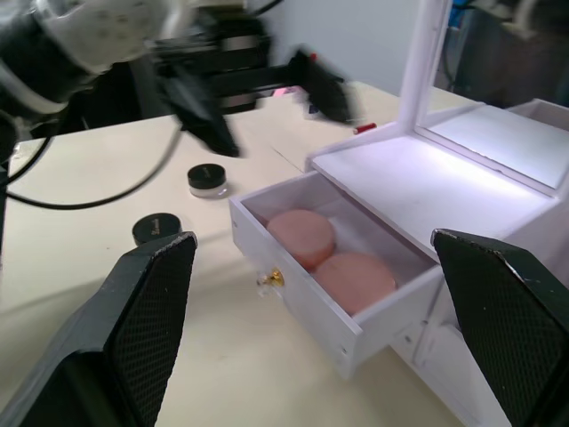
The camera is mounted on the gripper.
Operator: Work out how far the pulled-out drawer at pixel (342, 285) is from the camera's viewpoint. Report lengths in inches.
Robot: 9.3 in, roughly.
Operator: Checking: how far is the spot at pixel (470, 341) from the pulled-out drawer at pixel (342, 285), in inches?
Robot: About 6.0 in.
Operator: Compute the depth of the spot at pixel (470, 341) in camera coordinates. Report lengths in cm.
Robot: Close to 8.4 cm.
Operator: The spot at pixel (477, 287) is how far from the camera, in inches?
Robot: 3.2 in from the camera.
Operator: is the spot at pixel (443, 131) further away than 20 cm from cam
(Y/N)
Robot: Y.
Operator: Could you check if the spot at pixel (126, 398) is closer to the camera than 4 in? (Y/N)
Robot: Y.
